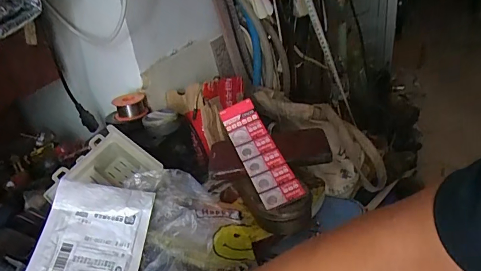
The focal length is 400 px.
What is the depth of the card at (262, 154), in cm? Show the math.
Edge pixels: (234, 104), (288, 203)
Actual span ~ 15.0 cm
Apparent span = sqrt((288 - 234)**2 + (203 - 104)**2) = 113 px
Depth = focal length * actual span / apparent span = 400 * 15.0 / 113 = 53.1 cm
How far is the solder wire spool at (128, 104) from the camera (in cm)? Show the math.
Edge pixels: (111, 104), (146, 95)
Actual span ~ 5.9 cm
Apparent span = sqrt((146 - 111)**2 + (104 - 95)**2) = 36 px
Depth = focal length * actual span / apparent span = 400 * 5.9 / 36 = 65.6 cm
